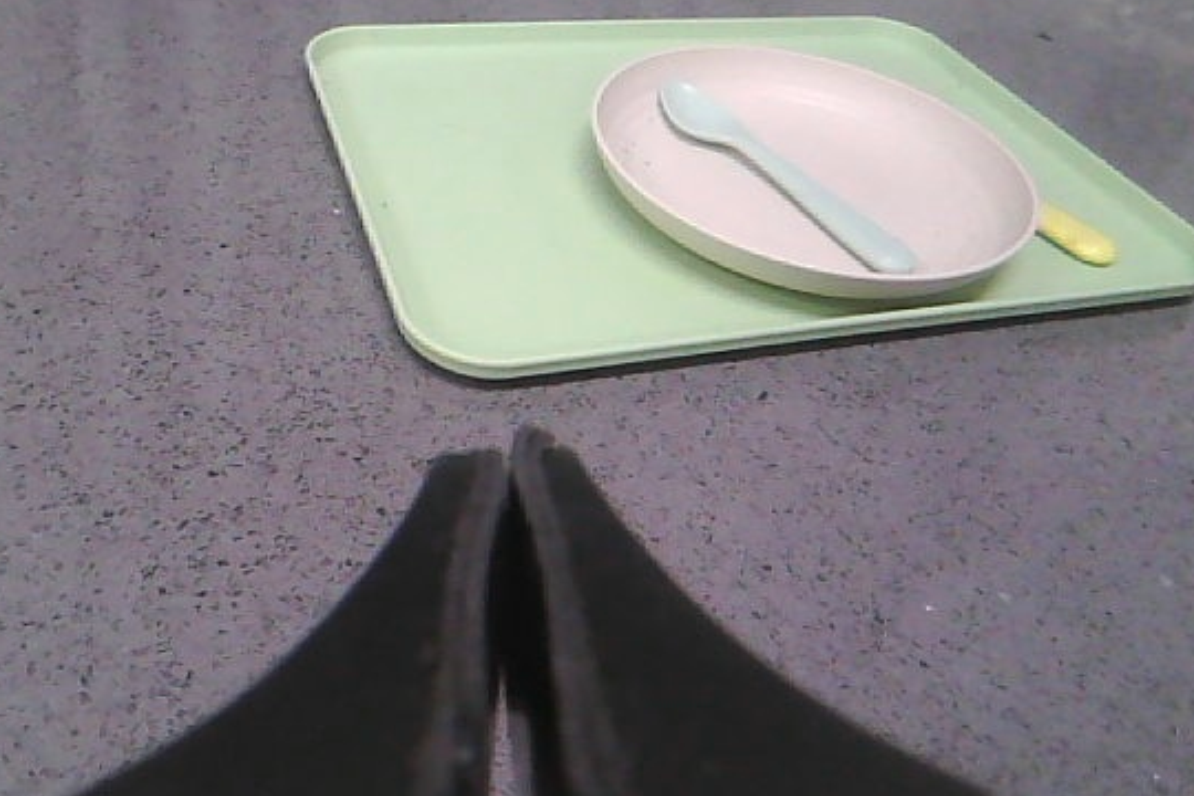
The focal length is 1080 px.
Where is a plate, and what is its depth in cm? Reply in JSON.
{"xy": [916, 164], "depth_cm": 52.4}
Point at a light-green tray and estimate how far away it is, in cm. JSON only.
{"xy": [518, 268], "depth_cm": 43.2}
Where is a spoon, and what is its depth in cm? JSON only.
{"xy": [690, 109], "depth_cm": 52.7}
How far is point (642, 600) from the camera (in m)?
0.084
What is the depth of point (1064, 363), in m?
0.427
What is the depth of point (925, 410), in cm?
39.6
